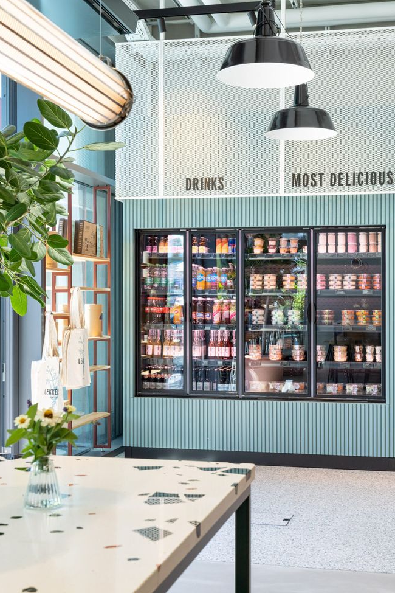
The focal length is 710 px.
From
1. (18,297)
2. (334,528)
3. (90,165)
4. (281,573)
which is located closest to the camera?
(18,297)

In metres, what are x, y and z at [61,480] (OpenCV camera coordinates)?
(-0.44, 0.60, 2.32)

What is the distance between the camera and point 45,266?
5.69 metres

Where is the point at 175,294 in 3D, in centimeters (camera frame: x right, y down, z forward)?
(-22, -2, 709)

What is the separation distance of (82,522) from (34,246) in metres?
0.73

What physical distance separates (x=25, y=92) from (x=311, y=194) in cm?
250

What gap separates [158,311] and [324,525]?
289 cm

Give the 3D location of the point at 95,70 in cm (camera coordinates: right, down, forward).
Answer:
(-29, -65, 205)

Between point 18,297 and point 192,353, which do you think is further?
point 192,353

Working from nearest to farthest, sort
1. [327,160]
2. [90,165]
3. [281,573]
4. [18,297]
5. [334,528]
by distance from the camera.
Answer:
[18,297]
[281,573]
[334,528]
[327,160]
[90,165]

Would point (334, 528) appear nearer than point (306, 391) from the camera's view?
Yes

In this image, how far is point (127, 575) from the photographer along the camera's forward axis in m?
1.48

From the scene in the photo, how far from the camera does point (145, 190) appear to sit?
6.41 m

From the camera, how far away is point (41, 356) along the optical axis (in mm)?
5701

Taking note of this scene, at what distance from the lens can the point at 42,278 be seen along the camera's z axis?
5697 mm

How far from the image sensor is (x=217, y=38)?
6185mm

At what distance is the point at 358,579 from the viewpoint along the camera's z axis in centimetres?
393

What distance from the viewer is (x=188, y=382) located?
22.7 feet

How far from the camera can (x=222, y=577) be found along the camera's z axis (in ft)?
12.9

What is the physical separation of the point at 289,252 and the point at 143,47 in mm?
2290

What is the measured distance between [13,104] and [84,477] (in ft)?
13.2

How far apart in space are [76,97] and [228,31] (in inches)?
220

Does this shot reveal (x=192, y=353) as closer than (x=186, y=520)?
No
